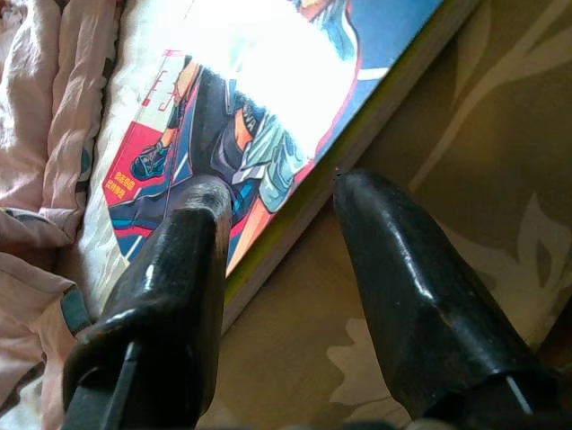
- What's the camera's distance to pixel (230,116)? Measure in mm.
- Looks like 156 mm.
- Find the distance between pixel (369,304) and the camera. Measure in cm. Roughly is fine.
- Roughly 8 cm.
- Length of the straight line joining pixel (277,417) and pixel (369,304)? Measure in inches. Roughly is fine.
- ~4 in
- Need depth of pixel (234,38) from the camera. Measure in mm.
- Somewhere near 177 mm.
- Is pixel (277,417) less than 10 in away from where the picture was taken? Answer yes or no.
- yes
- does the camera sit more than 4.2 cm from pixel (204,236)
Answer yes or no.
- yes
